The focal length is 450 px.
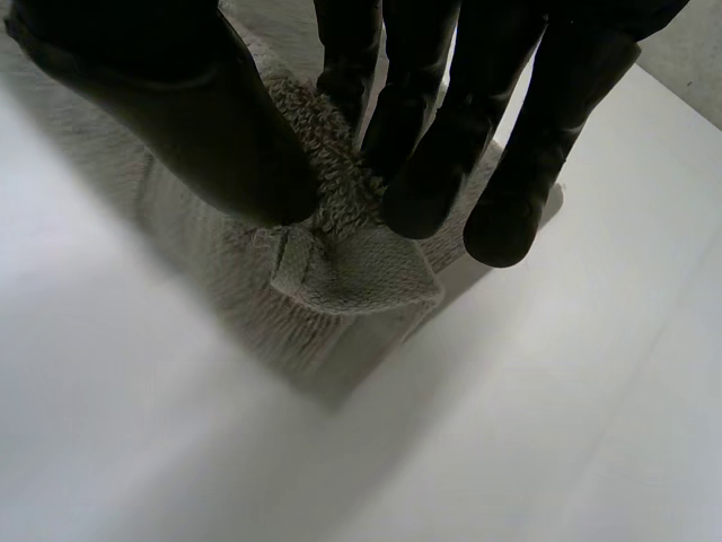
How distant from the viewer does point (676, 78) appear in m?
0.579

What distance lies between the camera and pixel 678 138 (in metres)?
0.527
